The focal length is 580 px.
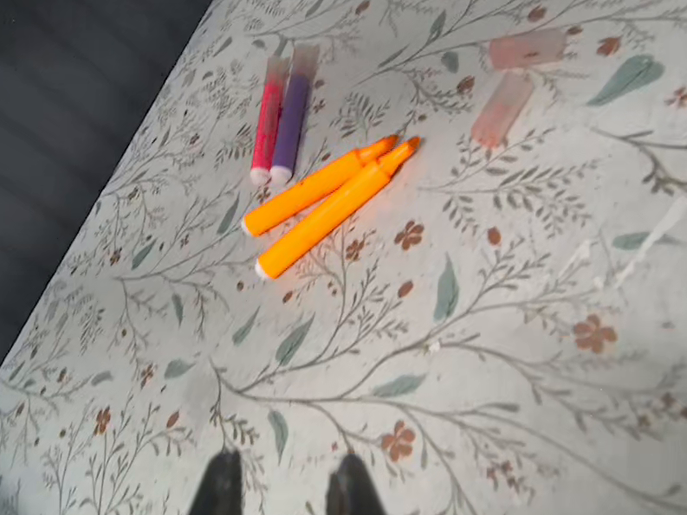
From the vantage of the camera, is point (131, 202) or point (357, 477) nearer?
point (357, 477)

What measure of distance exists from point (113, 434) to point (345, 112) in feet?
0.84

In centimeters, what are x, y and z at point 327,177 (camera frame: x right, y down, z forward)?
(-1.1, -4.8, 35.8)

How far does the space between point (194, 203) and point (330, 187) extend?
0.552ft

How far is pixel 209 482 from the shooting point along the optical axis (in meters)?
0.09

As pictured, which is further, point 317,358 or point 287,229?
point 287,229

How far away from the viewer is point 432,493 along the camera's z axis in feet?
0.79

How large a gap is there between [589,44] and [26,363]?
0.53 meters

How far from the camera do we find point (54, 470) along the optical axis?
1.383 feet

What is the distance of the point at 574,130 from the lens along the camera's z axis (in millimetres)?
274

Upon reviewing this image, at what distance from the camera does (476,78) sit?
13.08 inches

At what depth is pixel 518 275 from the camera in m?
0.26

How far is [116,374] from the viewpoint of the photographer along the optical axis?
16.99 inches

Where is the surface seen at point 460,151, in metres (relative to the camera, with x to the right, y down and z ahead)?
(0.061, -0.055, 0.314)

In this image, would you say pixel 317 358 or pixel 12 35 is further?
pixel 12 35

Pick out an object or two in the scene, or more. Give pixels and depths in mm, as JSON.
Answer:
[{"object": "pens", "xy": [321, 185], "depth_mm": 360}]

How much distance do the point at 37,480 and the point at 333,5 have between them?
42.0 cm

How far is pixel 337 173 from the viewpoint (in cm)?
35.4
